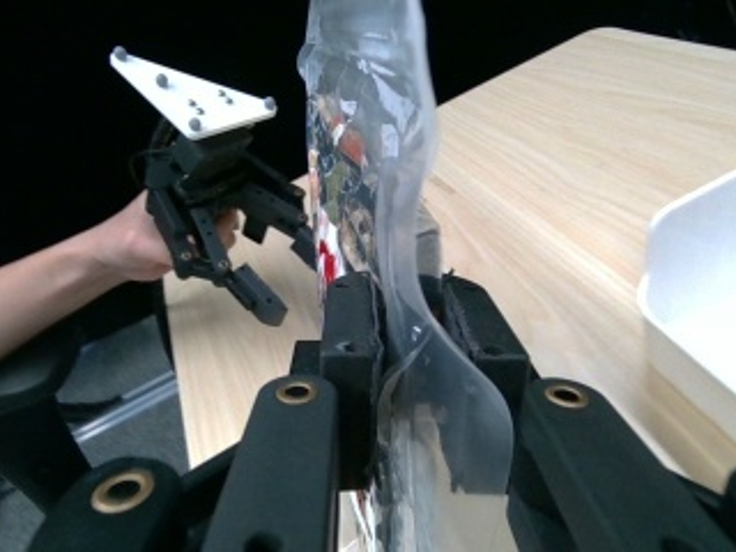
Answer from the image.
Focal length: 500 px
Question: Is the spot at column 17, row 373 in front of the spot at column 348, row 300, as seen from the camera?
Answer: no

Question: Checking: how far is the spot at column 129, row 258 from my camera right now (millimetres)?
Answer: 372 mm

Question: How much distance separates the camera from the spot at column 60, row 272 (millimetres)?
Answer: 387 mm

